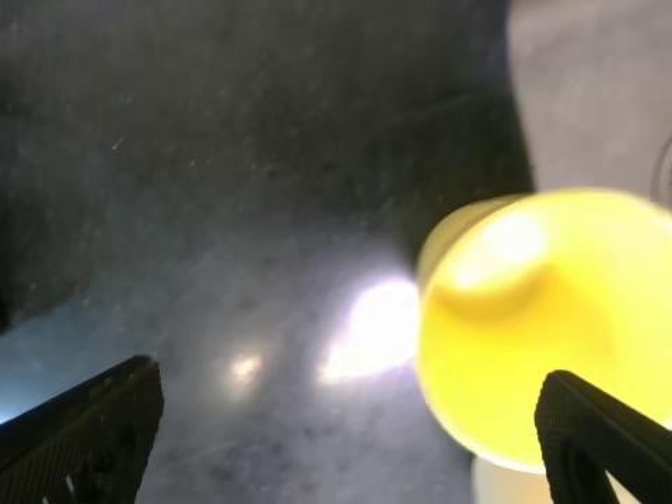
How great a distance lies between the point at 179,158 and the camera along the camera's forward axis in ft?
0.662

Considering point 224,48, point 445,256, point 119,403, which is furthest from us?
point 224,48

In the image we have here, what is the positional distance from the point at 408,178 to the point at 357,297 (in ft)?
0.190

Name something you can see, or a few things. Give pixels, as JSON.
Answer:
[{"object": "yellow cup", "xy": [574, 329]}]

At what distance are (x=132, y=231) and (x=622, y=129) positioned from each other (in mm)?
220

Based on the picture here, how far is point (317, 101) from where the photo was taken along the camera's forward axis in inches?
7.69

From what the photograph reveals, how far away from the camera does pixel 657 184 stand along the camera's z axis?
0.195 metres

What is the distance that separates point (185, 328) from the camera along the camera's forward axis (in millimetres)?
215

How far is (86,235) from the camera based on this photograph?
210 millimetres

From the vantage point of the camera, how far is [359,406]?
0.218 m

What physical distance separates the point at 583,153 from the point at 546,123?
0.020 meters

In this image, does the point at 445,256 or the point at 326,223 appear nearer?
the point at 445,256

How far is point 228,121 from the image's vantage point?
0.651 feet

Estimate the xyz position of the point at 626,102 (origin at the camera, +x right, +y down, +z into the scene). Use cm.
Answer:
(12.1, -6.2, 19.0)

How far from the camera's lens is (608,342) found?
0.145 meters

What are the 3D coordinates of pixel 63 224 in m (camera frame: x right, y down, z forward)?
(-0.128, -0.013, 0.209)

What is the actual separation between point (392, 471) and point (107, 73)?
0.228 metres

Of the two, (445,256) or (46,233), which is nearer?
(445,256)
